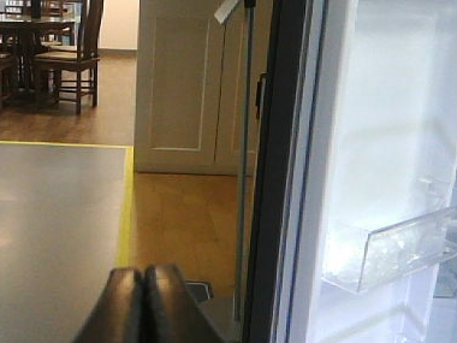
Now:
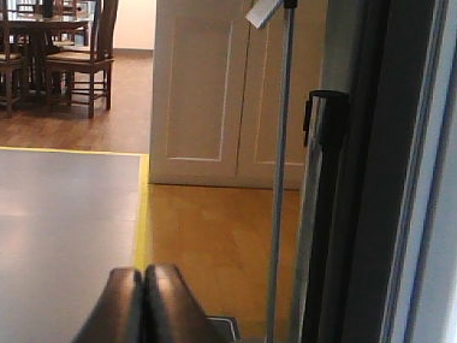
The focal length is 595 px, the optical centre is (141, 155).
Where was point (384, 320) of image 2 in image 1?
[284, 211]
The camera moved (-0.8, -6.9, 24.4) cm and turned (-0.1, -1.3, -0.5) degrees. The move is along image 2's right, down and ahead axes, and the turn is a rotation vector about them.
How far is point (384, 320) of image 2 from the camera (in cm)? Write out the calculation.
Match in image 1: (284, 211)
Lens distortion: small
With the camera's turn undone = (284, 211) rotated by (0.1, 1.3, 0.5) degrees = (298, 212)
Shift in y = 212 - 320 = -108 px
Pixels from centre = 212 - 155 = 57 px
Depth = (focal length * move down - pixels from centre * move ahead) / shift = (595 * (-6.9) - 57 * 24.4) / (-108) = (-4105.5 - 1390.8) / (-108) = -5496.3 / (-108) = 50.9 cm
